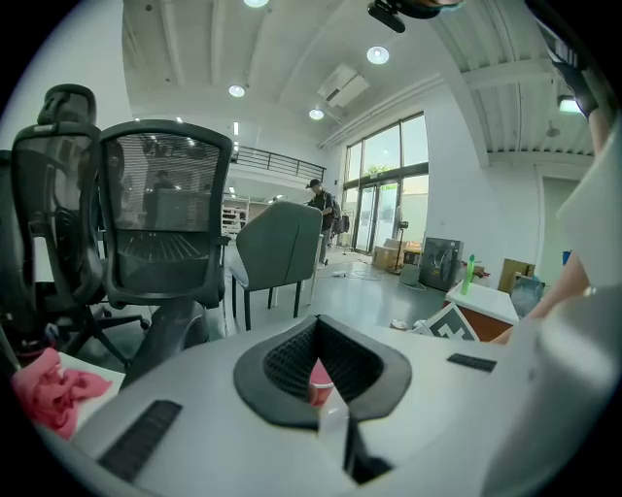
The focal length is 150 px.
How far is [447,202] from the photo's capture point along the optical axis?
2.357 metres

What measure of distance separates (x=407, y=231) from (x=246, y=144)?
579.8cm

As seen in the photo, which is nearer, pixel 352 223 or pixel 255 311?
pixel 255 311

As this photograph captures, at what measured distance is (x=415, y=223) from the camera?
3.255 m

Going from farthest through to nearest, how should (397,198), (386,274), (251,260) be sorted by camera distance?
(397,198) → (386,274) → (251,260)

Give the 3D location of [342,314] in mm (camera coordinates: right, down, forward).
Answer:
(259, 613, 1213)

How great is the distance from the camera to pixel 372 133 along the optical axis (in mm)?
4125

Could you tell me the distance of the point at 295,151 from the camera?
16.635 ft

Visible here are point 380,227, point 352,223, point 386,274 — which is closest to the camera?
point 386,274

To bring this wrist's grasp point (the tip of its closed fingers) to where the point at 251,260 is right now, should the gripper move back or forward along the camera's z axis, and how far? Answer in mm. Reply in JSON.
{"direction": "forward", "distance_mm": 468}

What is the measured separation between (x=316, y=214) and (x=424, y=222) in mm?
3615

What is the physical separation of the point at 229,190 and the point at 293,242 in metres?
5.678

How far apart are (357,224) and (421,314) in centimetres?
384.7

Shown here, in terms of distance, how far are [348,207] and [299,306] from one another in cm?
455.1

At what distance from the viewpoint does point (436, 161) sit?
2434 millimetres

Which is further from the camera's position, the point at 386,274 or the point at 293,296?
the point at 386,274

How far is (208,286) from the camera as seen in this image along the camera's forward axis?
45.3 centimetres

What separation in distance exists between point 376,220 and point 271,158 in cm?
420.1

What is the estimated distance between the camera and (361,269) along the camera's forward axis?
2865 millimetres

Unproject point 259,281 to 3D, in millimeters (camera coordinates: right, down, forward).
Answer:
(-241, 157, 622)

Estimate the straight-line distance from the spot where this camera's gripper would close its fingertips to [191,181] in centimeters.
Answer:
52.0

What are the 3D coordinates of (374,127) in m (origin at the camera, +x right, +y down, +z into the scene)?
(2.022, -3.914, 3.853)

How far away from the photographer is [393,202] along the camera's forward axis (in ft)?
12.321

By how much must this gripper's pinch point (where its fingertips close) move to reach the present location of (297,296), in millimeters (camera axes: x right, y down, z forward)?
(-106, 272, 798)

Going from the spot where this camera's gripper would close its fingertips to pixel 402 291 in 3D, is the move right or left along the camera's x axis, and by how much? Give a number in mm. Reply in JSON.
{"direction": "right", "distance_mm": 1285}

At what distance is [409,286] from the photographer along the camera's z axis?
209.7 centimetres

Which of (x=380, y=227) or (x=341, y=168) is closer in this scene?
(x=380, y=227)
